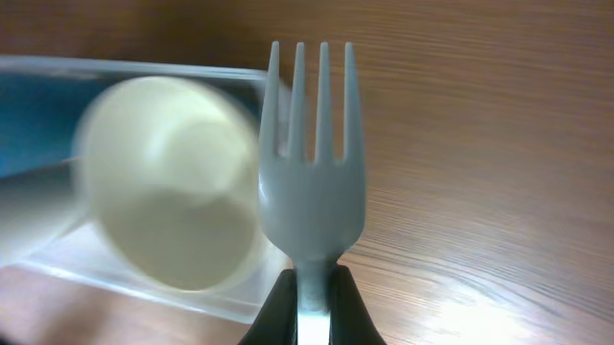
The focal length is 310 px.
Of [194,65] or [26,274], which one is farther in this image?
[26,274]

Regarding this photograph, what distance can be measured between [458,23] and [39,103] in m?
0.336

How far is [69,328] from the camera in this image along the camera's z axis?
17.95 inches

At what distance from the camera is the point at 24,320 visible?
1.573 ft

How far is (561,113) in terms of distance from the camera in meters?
0.237

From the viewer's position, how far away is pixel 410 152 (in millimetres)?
272

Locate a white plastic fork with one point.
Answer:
(309, 193)

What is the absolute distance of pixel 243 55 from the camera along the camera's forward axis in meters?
0.291

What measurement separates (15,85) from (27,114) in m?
0.023

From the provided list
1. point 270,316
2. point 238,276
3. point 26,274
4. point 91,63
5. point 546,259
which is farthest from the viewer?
point 26,274

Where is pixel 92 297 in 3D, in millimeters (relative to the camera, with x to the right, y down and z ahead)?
(-294, 175, 428)

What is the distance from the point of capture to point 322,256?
8.2 cm

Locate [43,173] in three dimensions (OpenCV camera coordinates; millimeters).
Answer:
(-233, 2, 276)

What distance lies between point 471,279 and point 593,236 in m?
0.099

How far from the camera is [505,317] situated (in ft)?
0.929

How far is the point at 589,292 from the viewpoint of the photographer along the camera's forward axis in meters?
0.260

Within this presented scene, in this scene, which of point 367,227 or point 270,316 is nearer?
point 270,316

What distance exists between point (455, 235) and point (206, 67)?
28.1cm
